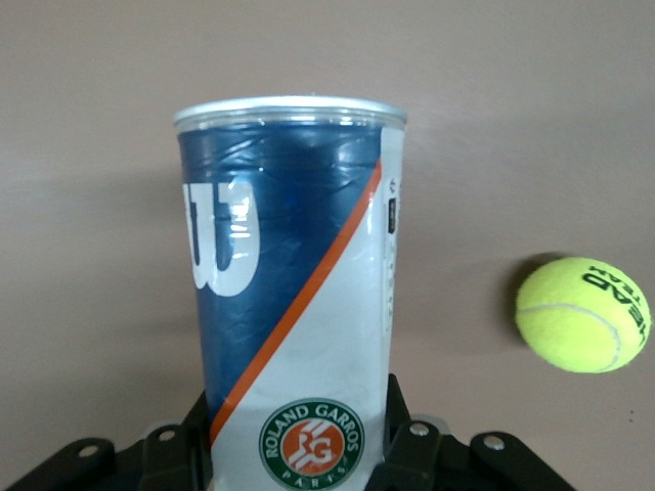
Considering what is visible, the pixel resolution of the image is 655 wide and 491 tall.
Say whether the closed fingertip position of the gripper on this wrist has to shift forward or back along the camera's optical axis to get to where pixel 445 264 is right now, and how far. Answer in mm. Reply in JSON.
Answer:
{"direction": "forward", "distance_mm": 92}

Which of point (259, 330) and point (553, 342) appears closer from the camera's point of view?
point (259, 330)

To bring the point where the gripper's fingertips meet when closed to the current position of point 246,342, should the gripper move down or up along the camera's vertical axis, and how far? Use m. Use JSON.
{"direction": "up", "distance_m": 0.035}

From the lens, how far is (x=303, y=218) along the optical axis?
95mm

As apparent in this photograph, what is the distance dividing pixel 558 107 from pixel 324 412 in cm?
22.8

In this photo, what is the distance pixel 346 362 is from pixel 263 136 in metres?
0.062

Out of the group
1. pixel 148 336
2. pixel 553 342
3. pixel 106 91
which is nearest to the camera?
pixel 553 342

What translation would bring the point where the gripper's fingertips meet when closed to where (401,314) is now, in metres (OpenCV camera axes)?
(0.059, -0.015, 0.100)

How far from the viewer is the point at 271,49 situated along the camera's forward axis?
23.2 cm

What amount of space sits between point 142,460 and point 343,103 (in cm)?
10.3

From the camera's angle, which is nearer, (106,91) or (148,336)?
(106,91)

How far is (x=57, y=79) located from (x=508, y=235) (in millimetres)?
293

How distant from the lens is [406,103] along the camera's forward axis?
23.6cm

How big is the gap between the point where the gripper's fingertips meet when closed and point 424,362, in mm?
132

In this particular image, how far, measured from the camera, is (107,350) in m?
0.272

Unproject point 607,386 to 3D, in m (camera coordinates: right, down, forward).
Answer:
(0.193, 0.097, 0.272)

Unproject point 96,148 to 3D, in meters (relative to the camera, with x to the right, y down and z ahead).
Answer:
(-0.145, -0.061, 0.244)

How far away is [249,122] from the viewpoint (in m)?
0.092

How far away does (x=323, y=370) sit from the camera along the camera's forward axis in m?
0.104

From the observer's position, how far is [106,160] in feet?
0.807

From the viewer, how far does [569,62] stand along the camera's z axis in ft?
0.755

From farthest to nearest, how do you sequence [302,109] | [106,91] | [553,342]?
1. [106,91]
2. [553,342]
3. [302,109]

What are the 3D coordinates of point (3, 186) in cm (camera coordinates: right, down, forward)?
(-20.8, -3.9, 25.0)

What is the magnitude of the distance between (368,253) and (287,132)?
0.120 ft

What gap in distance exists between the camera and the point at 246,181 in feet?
0.309

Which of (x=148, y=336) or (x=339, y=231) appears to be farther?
(x=148, y=336)

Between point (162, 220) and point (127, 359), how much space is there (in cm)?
10.3
